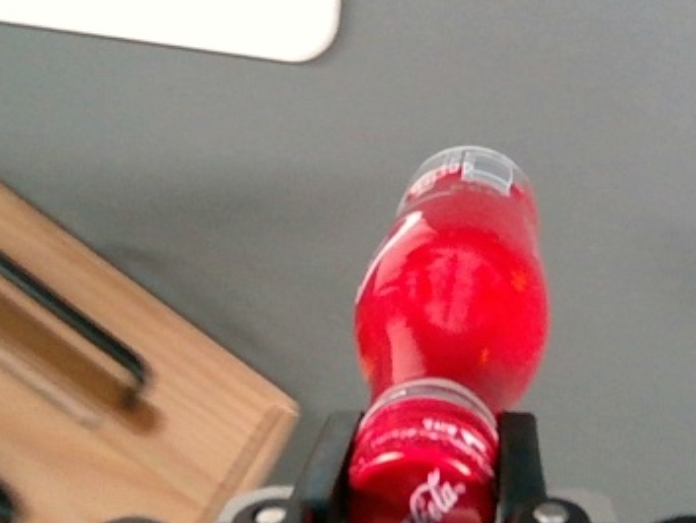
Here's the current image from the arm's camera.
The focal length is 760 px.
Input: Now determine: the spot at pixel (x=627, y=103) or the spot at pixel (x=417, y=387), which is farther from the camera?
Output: the spot at pixel (x=627, y=103)
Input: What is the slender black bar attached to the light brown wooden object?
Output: It is a handle.
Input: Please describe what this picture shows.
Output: A gripper holds a red cola container above a grey surface, with a wooden object to the left and part of a white object at the top.
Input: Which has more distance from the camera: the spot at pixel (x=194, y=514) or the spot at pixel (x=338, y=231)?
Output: the spot at pixel (x=338, y=231)
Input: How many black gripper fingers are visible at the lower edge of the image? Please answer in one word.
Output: Two
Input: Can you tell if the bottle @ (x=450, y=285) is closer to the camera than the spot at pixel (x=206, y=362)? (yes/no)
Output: yes
